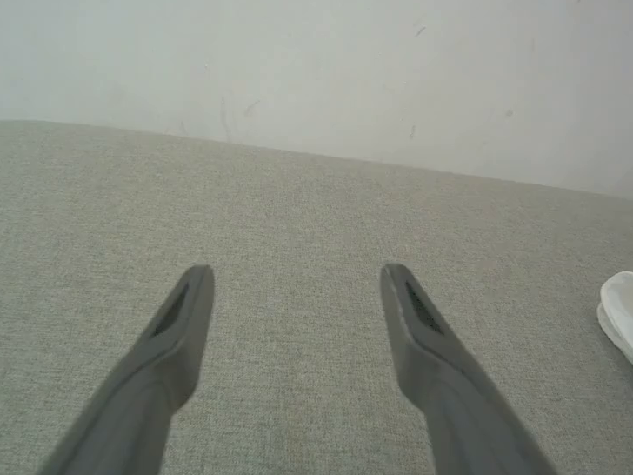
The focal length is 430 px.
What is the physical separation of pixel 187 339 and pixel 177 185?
0.289 meters

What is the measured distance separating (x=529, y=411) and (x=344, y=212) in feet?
0.598

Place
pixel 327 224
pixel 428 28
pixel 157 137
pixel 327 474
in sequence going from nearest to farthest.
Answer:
pixel 327 474
pixel 327 224
pixel 157 137
pixel 428 28

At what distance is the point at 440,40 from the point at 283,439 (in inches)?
19.68

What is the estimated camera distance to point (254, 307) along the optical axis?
9.77 inches

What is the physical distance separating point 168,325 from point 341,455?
138 mm

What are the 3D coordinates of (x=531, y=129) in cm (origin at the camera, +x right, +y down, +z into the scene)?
(30.6, -15.5, 60.3)

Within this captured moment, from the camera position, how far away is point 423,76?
21.70 inches

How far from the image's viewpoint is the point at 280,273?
274 millimetres

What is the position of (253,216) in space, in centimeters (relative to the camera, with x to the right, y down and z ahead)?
(-4.8, -1.6, 32.5)

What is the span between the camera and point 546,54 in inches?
21.11

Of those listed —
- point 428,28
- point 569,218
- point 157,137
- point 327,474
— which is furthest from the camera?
point 428,28

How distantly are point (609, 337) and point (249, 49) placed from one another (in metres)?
0.477

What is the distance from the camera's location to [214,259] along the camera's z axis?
27.7 centimetres

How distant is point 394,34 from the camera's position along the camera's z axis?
0.517 metres

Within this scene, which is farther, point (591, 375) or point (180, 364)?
point (591, 375)

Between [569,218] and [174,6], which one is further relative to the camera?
[174,6]

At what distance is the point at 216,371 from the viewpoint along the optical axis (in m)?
0.214

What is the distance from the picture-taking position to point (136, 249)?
0.276 m

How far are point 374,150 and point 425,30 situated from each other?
17.1cm

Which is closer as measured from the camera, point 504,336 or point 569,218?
point 504,336

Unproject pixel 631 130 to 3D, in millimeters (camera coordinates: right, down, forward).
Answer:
(459, -155, 609)

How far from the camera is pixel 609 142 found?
619 millimetres
